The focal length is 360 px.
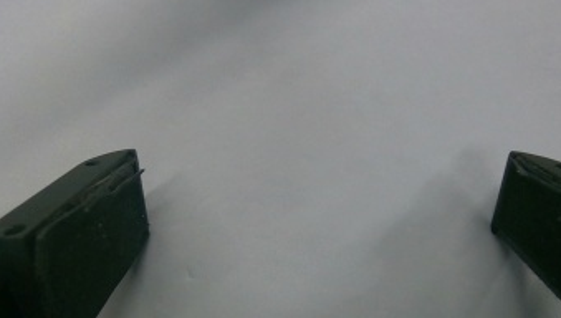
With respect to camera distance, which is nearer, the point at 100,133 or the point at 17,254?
the point at 17,254

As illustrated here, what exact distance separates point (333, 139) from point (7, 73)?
109mm

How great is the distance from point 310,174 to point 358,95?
32 mm

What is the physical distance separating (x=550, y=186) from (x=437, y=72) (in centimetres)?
6.4

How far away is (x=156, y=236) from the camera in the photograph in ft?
0.32

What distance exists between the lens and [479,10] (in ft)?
0.42

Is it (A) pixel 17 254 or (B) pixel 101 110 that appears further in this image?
(B) pixel 101 110

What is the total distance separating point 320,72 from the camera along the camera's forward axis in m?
0.12

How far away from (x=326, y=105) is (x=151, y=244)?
65 millimetres

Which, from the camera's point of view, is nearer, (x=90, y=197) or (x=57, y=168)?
(x=90, y=197)

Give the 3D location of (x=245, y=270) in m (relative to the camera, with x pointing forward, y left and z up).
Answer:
(0.093, 0.009, -0.029)

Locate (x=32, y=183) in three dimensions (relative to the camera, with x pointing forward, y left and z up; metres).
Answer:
(0.105, 0.071, -0.007)

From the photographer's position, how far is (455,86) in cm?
11.5

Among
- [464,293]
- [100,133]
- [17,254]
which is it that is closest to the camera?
[17,254]

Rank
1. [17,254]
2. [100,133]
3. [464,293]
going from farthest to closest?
1. [100,133]
2. [464,293]
3. [17,254]

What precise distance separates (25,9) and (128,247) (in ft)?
0.35

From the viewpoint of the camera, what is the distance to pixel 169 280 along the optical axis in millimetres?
92

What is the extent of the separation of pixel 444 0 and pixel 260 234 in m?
0.11

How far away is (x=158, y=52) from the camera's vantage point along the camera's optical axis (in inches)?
4.89

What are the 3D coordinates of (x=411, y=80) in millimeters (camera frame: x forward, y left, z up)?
(117, -43, 26)

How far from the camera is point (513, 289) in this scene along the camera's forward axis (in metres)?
0.09

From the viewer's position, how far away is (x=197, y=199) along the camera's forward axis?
102 mm

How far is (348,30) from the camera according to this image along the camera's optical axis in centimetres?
12.6
